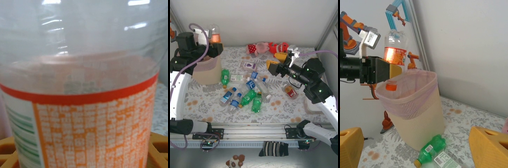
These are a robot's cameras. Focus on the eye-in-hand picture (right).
With the orange-labelled bottle at (395, 49) set to zero depth, the bin at (418, 105) sits at 163 millimeters.
The vector from the spot at pixel (451, 129) to the bin at (418, 105) has a length of 283 millimeters.
The distance from the camera to the spot at pixel (432, 152) is 552 millimeters.
